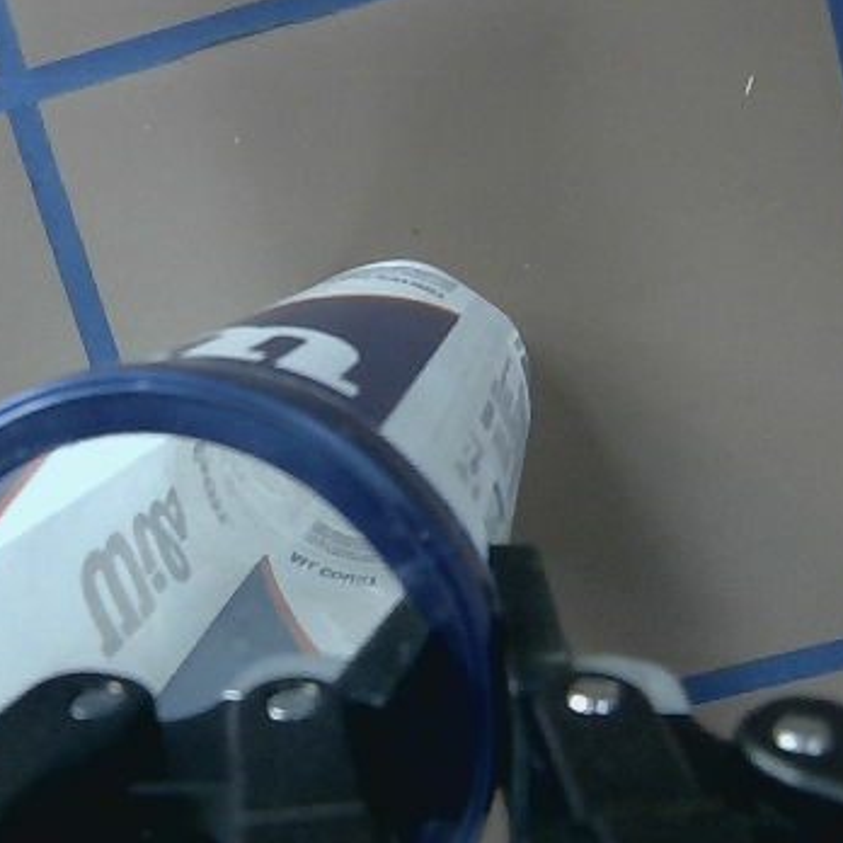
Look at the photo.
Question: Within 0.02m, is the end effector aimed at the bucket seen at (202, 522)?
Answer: no

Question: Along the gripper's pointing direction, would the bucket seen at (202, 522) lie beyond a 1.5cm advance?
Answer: yes

